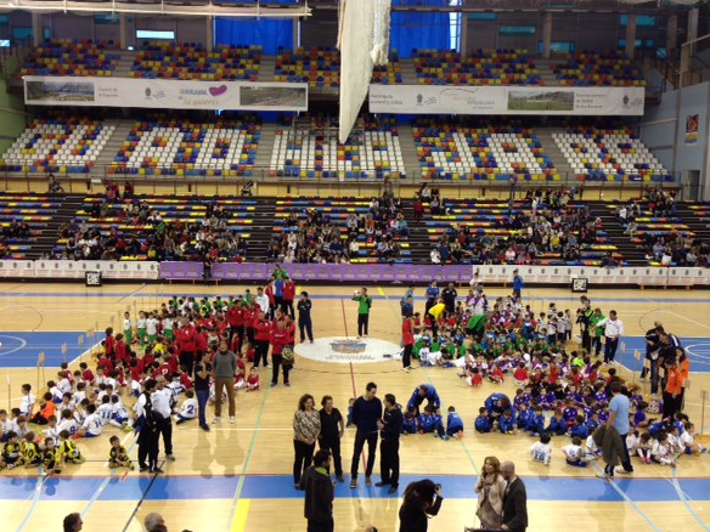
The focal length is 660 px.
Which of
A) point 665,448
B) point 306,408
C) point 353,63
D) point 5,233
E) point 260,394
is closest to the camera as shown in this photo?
point 353,63

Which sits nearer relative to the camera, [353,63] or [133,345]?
[353,63]

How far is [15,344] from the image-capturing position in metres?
19.2

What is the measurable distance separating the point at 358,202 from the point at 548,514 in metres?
30.4

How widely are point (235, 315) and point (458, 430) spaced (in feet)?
24.1

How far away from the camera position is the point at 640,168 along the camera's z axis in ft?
144

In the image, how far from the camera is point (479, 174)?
42.4 meters

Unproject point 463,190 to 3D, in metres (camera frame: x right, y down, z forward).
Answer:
(6.94, -4.85, 42.35)

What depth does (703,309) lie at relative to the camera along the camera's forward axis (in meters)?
27.1

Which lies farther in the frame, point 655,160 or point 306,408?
point 655,160

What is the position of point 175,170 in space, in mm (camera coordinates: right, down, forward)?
(-11345, -6035, 41612)

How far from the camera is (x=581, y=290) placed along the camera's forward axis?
2997cm

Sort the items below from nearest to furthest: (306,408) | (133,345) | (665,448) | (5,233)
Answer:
(306,408) < (665,448) < (133,345) < (5,233)

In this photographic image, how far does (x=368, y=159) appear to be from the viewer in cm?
4344

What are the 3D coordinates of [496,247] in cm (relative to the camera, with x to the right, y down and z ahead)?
(724, -96, 3393)

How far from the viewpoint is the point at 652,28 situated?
49.5m

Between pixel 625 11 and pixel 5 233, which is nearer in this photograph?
pixel 5 233

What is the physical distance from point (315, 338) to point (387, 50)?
18390 millimetres

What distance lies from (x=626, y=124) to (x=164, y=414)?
46.1 meters

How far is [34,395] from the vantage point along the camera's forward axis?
14449 millimetres

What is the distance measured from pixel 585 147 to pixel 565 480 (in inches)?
1524

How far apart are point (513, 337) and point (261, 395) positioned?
776cm

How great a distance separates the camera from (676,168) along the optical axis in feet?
143
